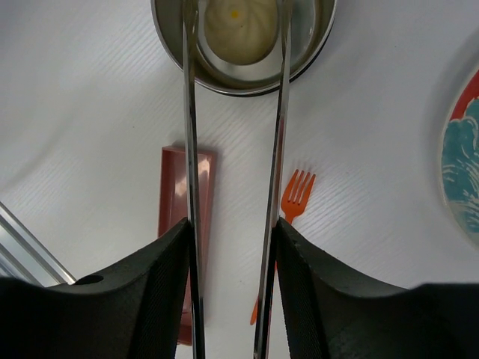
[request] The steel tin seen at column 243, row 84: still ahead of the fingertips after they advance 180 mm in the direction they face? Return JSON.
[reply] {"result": false}
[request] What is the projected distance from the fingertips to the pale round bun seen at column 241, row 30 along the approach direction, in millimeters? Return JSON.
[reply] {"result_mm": 134}
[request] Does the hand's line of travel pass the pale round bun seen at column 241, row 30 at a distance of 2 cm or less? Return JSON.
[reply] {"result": false}
